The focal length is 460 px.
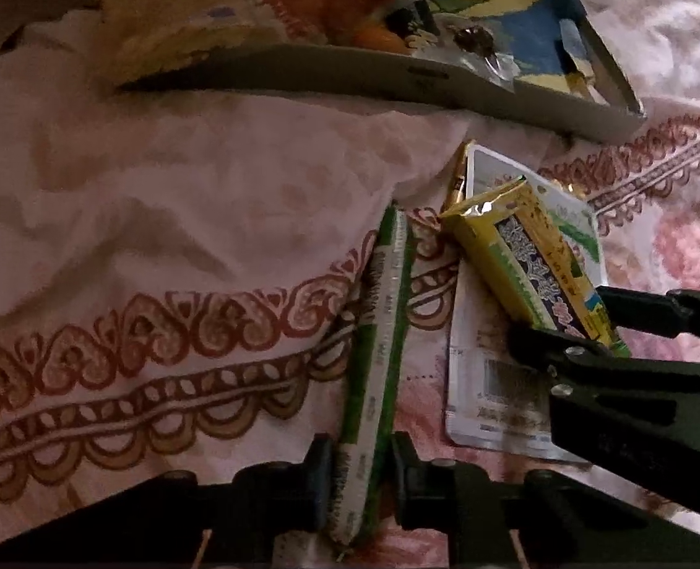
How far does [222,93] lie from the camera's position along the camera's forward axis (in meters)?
0.215

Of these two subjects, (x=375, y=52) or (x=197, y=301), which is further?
(x=375, y=52)

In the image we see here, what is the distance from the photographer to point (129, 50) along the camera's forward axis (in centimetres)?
18.0

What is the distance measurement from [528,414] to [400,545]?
0.269 ft

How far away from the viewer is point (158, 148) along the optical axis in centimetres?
18.7

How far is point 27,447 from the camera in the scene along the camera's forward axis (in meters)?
0.122

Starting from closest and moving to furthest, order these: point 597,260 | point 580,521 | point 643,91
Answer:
point 580,521
point 597,260
point 643,91

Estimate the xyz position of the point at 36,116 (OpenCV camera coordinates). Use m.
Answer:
(-0.152, -0.087, 0.176)

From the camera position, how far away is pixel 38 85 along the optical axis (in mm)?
194

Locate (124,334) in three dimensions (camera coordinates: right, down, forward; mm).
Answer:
(-81, 16, 150)

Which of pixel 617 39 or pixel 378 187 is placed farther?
pixel 617 39

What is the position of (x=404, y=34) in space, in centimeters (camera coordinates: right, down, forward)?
(3.5, -16.7, 27.4)

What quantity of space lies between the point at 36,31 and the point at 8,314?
22.7 cm

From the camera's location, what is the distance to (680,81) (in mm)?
347

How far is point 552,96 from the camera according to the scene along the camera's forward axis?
250mm

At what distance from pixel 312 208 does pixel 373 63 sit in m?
0.099

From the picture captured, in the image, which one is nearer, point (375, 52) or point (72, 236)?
point (72, 236)

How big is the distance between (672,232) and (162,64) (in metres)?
0.363

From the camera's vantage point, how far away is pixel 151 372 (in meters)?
0.147

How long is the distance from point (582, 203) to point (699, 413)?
0.185 meters

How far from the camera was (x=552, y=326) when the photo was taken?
18.9 centimetres

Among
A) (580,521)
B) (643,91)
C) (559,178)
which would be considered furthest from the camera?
(643,91)

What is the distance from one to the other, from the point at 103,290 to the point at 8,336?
0.141ft
